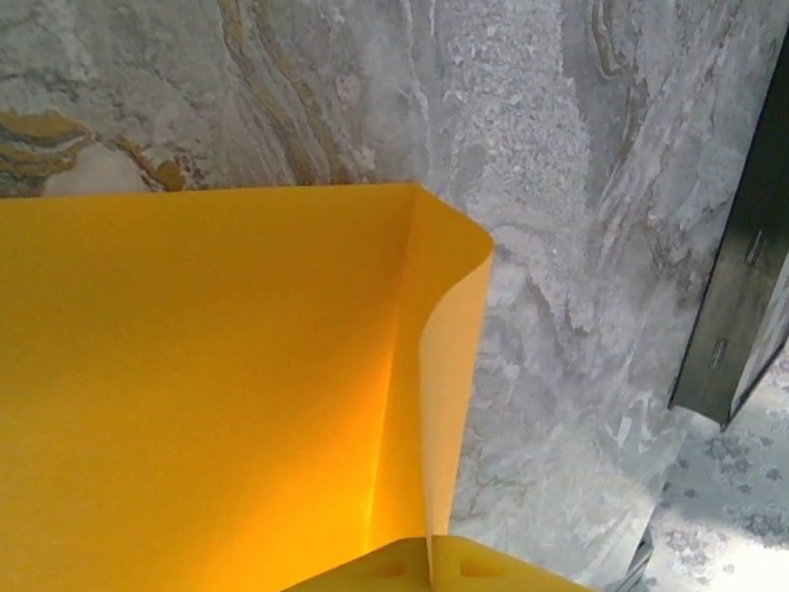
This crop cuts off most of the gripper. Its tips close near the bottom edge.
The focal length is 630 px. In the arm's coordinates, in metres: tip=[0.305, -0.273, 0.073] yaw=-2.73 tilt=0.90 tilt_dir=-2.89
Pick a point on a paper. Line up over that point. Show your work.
Paper: pixel (186, 430)
Spot straight below the gripper: (206, 419)
Offset right in the image ≈ -0.004 m
Offset up in the image ≈ -0.001 m
Image right, in the arm's axes = (cos(yaw), sin(yaw)) = (cos(-2.73), sin(-2.73)) = (-0.916, -0.400)
Image up, in the arm's axes = (-sin(yaw), cos(yaw)) = (0.400, -0.916)
Move = offset right · image right + offset up · image up = -0.004 · (-0.916, -0.400) + (-0.001) · (0.400, -0.916) = (0.003, 0.003) m
New position = tip + move = (0.305, -0.273) + (0.003, 0.003) = (0.308, -0.270) m
Length of the move = √(0.003² + 0.003²) = 0.004 m
Lined up before the move (within 0.02 m)? 0.004 < 0.02, so yes
